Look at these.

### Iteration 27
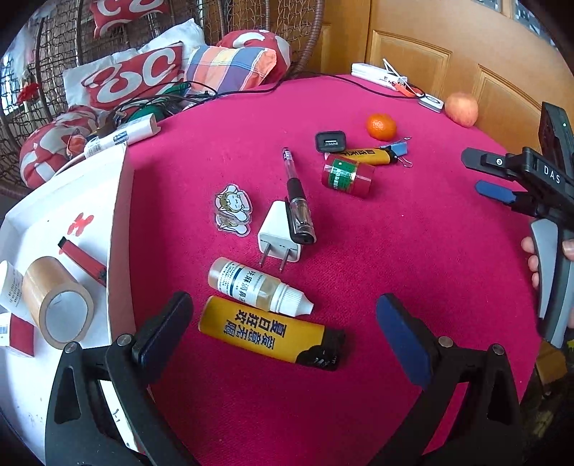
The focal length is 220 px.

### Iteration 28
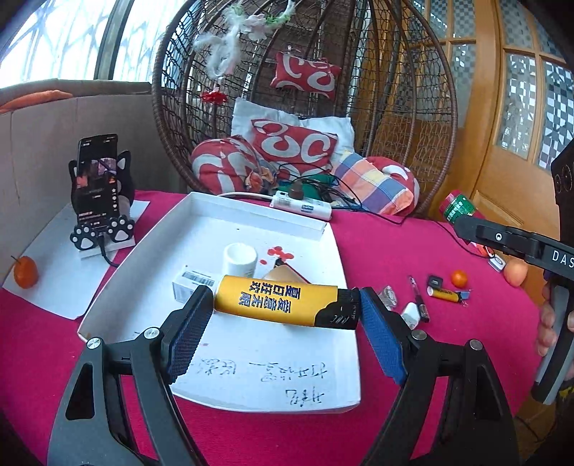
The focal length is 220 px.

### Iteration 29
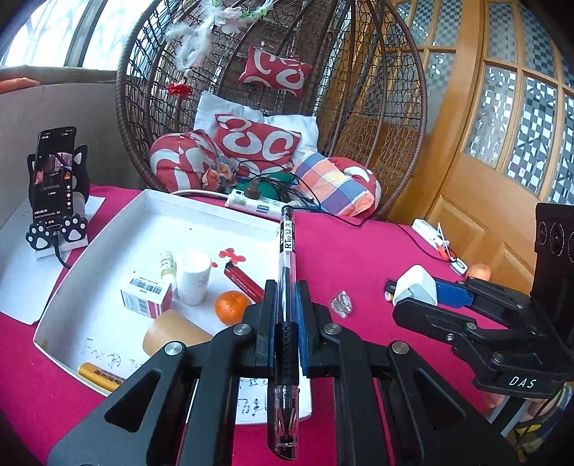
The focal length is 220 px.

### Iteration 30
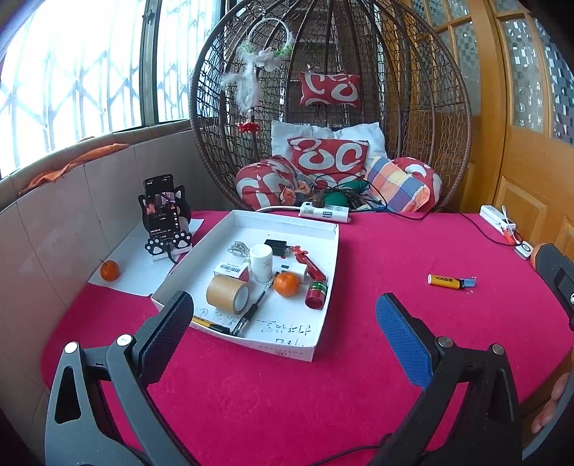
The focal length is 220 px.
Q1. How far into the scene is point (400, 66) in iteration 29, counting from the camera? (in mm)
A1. Roughly 590 mm.

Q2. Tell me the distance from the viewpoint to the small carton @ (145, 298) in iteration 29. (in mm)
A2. Roughly 174 mm.

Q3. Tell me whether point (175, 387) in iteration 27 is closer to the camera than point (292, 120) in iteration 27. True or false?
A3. True.

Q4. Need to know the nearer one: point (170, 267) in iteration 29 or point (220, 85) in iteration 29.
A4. Point (170, 267) in iteration 29.

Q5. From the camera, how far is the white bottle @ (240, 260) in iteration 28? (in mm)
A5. Roughly 218 mm.

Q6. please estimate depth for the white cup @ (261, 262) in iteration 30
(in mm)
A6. Roughly 343 mm.

